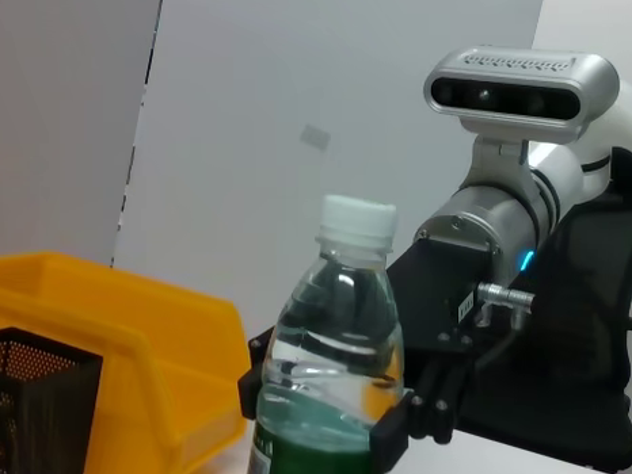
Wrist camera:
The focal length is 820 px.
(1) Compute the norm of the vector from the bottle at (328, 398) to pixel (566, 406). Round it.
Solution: 189 centimeters
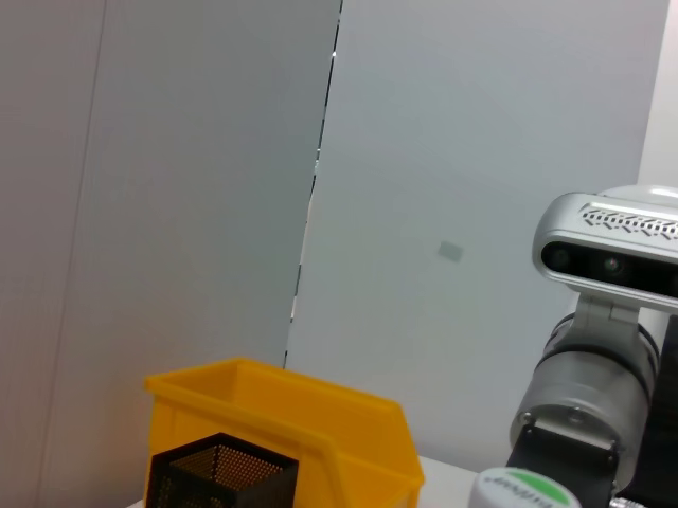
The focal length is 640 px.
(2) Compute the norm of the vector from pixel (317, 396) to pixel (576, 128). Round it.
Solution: 45 centimeters
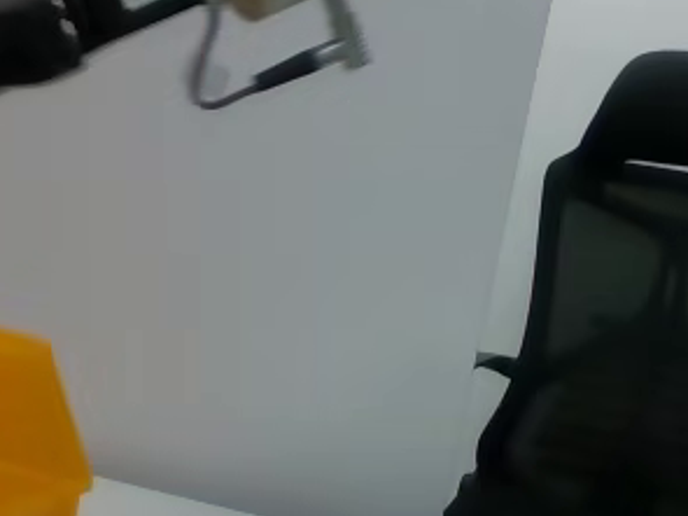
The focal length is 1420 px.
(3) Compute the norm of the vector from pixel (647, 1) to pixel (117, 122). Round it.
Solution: 171 centimeters
